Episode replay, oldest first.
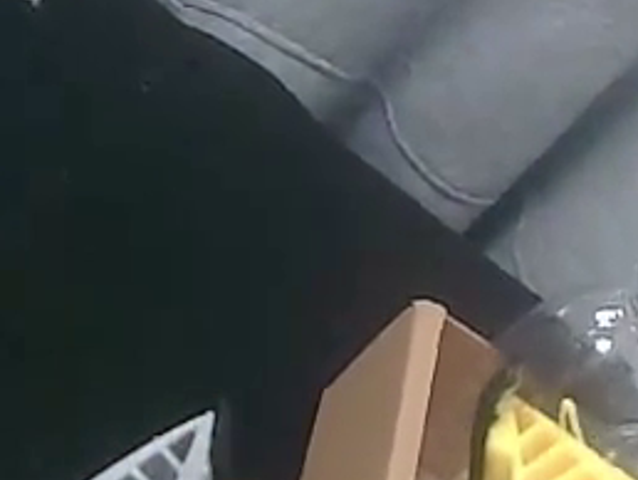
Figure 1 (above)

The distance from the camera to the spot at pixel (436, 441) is 30.8 cm.
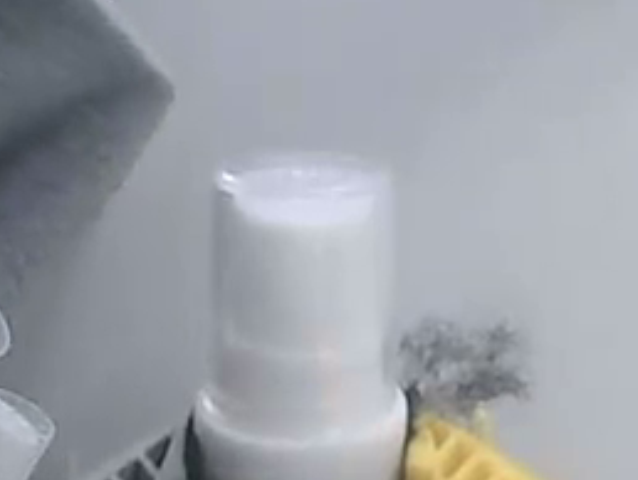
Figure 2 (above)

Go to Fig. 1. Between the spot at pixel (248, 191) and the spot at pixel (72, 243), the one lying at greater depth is the spot at pixel (248, 191).
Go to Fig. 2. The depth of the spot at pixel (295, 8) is 142.7 cm.
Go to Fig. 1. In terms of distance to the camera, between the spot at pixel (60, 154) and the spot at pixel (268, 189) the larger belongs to the spot at pixel (268, 189).
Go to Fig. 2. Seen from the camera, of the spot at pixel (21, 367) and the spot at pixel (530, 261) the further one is the spot at pixel (21, 367).
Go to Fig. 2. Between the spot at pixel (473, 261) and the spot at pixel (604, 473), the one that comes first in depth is the spot at pixel (604, 473).
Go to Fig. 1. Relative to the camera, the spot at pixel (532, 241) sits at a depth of 66.4 cm.
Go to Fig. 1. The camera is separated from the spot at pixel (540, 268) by 65.7 cm.
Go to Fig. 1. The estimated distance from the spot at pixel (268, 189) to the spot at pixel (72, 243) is 10.0 cm.
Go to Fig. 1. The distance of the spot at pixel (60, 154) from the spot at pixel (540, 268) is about 38.2 cm.
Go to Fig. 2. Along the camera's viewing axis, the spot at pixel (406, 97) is 129.0 cm out.
